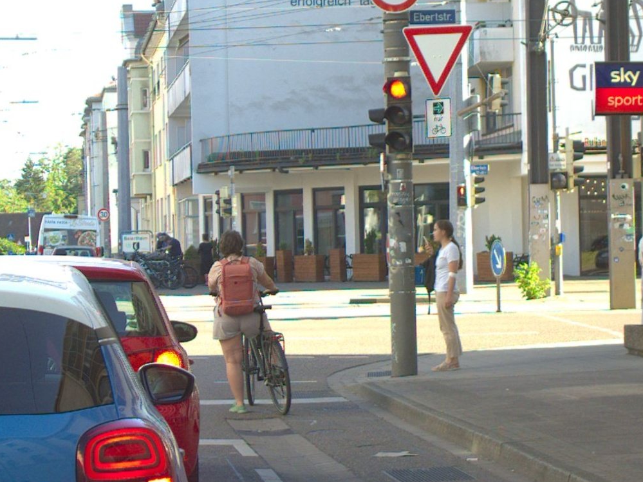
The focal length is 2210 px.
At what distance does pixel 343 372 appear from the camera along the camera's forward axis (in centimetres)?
2580

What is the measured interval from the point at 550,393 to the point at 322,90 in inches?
2167

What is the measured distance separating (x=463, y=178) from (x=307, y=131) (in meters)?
7.54

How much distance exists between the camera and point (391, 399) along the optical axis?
21.2 metres

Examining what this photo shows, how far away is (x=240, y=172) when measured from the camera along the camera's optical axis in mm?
74131

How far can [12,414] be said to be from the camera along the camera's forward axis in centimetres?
564

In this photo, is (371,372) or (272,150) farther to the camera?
(272,150)

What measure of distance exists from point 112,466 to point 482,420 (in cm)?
1165

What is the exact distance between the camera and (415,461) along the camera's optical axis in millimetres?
15616

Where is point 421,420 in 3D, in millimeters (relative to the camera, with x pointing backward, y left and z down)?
(-19125, -860, 1542)

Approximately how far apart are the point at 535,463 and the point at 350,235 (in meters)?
64.8

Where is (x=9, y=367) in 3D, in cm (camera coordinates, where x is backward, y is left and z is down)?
(-562, 80, 32)

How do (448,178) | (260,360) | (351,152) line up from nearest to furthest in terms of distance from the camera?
(260,360) → (448,178) → (351,152)

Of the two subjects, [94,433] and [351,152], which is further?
[351,152]

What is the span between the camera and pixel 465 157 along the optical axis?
65.1m

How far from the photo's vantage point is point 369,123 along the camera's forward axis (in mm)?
74471

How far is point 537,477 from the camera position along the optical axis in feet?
47.4

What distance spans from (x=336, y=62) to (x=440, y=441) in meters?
57.7

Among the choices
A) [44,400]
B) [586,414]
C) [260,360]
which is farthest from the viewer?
[260,360]

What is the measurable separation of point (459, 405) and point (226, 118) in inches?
2194

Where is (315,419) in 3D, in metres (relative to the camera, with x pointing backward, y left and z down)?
(-19.87, 0.05, 1.59)

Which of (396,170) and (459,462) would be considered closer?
(459,462)

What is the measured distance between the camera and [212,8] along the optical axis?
74.0 metres
